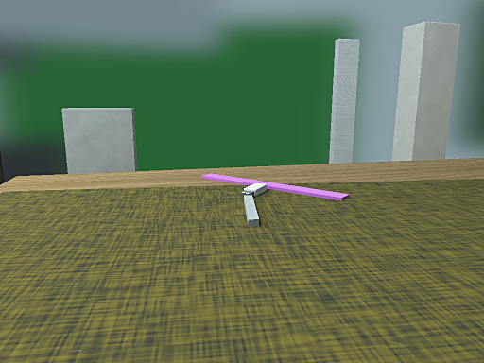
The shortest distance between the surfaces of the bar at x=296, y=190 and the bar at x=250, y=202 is 6.0 centimeters.
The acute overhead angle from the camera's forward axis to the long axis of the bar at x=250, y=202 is 2 degrees.
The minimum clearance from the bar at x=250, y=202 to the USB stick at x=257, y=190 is 0.8 centimeters.
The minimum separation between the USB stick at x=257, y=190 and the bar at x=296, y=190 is 0.5 centimeters.
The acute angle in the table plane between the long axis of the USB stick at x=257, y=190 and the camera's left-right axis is 65 degrees.
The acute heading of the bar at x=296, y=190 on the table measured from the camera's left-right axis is 37 degrees.
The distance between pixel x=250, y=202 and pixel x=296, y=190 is 8.7 centimeters.
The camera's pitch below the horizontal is 12 degrees.
